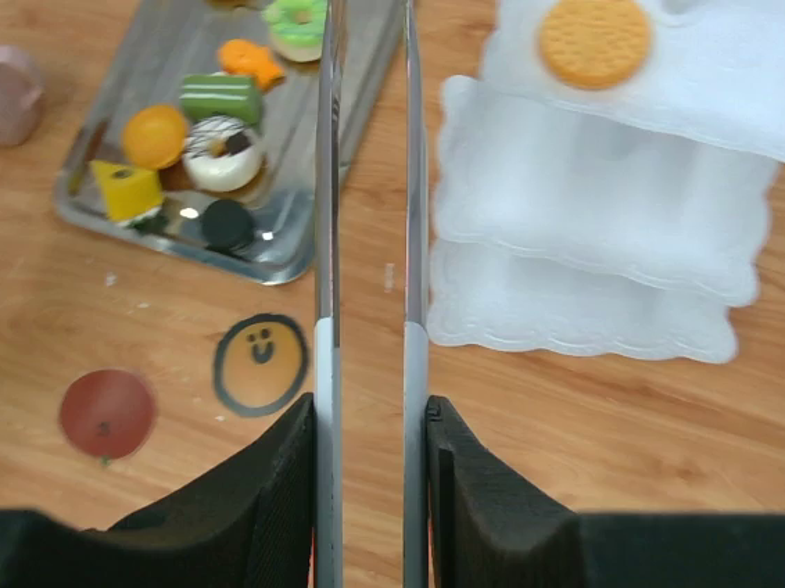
Question: I need to know whether the white iced donut is less than 30 centimetres from the hand's fingertips. Reply YES or NO.
Answer: NO.

